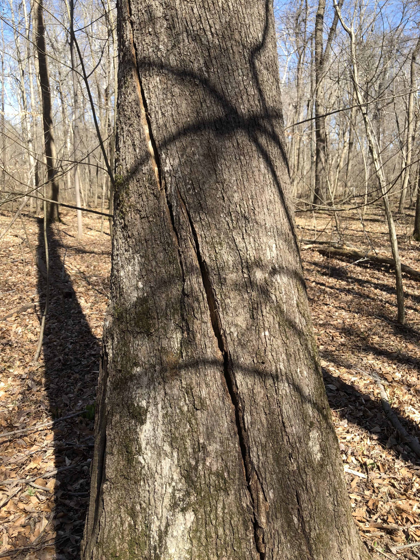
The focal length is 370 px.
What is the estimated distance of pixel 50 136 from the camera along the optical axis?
1223cm

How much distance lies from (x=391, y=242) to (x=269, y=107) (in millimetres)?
4423

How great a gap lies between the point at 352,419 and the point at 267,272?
277 centimetres

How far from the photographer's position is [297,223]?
13180mm

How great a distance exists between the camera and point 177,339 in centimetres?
145

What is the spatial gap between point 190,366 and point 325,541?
2.77ft

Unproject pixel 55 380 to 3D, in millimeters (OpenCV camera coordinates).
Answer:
(-1774, 1159, 4285)

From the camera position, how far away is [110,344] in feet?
5.23

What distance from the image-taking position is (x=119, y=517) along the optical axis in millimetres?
1429

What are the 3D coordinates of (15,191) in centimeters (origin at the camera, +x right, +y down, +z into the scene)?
(-244, -111, 467)

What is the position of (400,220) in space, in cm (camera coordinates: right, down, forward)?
(710, -222, 1388)

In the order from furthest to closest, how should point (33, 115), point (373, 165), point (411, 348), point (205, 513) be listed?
1. point (373, 165)
2. point (33, 115)
3. point (411, 348)
4. point (205, 513)

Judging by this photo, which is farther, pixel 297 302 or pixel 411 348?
pixel 411 348

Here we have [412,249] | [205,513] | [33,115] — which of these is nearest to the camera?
[205,513]

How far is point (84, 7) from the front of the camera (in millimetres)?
14539

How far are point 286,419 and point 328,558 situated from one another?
547 millimetres

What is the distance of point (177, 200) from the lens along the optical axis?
1499mm

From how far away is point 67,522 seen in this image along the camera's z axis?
2.36 meters

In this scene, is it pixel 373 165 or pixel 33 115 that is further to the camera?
pixel 373 165

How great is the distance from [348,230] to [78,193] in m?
8.87

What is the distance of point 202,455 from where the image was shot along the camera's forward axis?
138 cm

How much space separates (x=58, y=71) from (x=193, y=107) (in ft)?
60.5

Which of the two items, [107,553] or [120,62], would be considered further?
[120,62]
